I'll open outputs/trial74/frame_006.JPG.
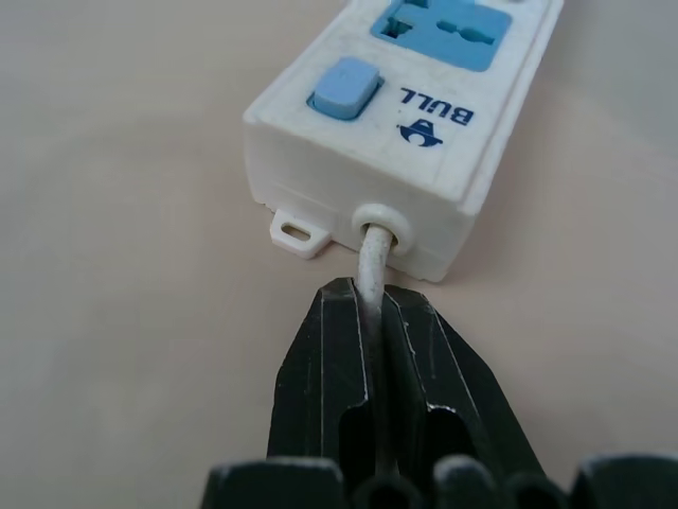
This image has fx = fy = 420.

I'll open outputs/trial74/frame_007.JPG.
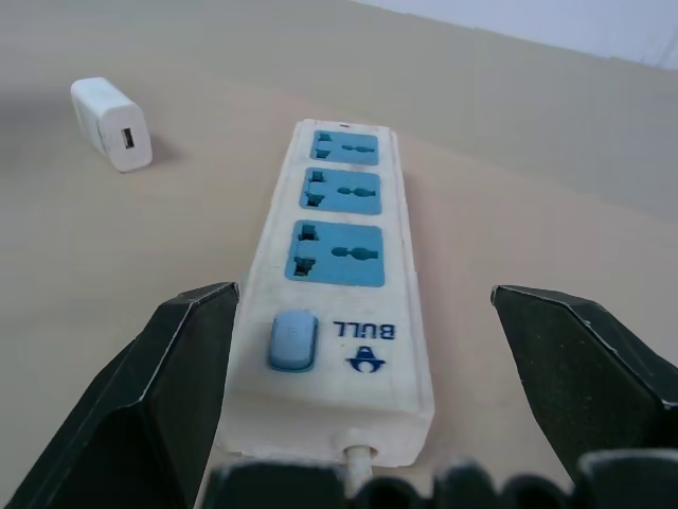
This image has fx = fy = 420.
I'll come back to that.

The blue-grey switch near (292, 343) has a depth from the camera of 11.2 centimeters.
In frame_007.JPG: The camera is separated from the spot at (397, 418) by 11.0 centimeters.
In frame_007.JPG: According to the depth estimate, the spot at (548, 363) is 8.0 centimeters from the camera.
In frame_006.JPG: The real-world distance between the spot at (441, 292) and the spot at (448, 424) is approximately 6.6 centimeters.
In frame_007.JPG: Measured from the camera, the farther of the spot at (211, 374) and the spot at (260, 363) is the spot at (260, 363).
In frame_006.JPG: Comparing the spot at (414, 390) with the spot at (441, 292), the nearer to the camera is the spot at (414, 390).
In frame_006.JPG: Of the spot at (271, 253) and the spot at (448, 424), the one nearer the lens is the spot at (448, 424).
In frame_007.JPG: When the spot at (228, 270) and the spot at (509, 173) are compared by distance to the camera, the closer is the spot at (228, 270).
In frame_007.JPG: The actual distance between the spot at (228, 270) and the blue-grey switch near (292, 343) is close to 8.8 centimeters.
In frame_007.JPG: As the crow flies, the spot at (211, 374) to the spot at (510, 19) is 56.4 centimeters.
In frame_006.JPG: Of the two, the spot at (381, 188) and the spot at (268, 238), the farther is the spot at (268, 238).
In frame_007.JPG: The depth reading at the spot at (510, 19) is 49.5 centimeters.
